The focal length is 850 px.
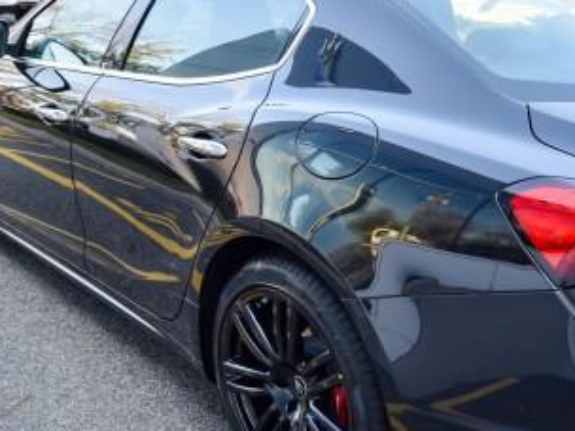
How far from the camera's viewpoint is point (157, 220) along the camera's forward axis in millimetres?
2791

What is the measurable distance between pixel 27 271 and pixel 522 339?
312cm

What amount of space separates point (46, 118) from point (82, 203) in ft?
1.29

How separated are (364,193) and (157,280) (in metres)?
1.08

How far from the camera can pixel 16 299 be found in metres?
3.97

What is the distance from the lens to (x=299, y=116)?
227 cm

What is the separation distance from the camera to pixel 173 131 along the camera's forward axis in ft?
8.78

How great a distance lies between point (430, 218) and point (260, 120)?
69cm

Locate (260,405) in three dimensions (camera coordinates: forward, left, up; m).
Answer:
(2.59, 0.08, -0.57)

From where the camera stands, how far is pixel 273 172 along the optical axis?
227cm

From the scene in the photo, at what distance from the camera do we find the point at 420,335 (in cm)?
189

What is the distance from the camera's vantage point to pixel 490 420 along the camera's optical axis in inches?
71.7

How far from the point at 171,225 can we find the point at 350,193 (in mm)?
852

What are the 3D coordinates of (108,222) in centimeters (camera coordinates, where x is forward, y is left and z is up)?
(310, 62, -3)

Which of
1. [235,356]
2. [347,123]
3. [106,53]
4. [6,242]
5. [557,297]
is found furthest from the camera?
[6,242]

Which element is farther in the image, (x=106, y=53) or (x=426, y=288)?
(x=106, y=53)

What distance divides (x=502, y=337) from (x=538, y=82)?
72 centimetres

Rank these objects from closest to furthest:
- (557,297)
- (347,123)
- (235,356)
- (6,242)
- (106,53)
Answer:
(557,297) → (347,123) → (235,356) → (106,53) → (6,242)

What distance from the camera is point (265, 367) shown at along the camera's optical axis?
246 centimetres

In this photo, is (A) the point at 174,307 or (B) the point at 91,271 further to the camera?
(B) the point at 91,271

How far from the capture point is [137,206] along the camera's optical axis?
114 inches

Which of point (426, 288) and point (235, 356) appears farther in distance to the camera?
point (235, 356)

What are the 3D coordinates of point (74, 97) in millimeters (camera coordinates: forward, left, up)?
(3255, 765, 429)
